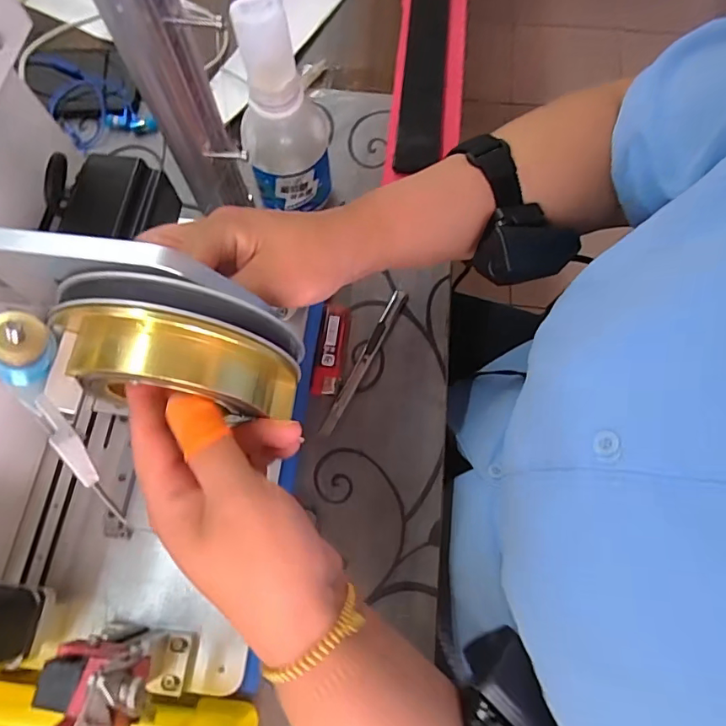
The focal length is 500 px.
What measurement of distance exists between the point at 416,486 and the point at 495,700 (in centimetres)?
16.0

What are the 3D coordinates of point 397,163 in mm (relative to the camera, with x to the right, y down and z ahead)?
(31, -181, 452)

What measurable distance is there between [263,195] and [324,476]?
24.2cm

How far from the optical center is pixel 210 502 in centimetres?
21.2

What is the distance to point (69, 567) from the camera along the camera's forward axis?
349 millimetres

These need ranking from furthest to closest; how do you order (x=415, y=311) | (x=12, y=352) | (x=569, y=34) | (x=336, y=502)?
(x=569, y=34) > (x=415, y=311) > (x=336, y=502) > (x=12, y=352)

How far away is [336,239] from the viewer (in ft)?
0.934

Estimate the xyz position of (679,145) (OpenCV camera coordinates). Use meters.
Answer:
(0.183, -0.126, 0.288)

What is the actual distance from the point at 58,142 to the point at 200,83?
0.131m

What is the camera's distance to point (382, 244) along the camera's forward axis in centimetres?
30.5

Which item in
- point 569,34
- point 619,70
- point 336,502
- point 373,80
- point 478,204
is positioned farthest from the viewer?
point 619,70

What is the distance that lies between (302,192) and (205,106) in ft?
0.432

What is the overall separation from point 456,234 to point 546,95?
5.020 feet

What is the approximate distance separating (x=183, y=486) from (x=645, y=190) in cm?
32.0

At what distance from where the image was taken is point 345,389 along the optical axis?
0.402 metres

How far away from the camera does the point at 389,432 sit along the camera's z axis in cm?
39.4

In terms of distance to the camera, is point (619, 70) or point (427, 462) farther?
point (619, 70)

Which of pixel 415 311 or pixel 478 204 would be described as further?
pixel 415 311

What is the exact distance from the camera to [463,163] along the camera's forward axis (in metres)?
0.332

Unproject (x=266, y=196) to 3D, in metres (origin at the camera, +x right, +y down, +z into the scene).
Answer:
(-0.083, -0.142, 0.427)

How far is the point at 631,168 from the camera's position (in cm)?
31.8

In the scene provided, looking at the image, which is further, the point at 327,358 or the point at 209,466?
the point at 327,358

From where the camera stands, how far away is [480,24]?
1371 millimetres
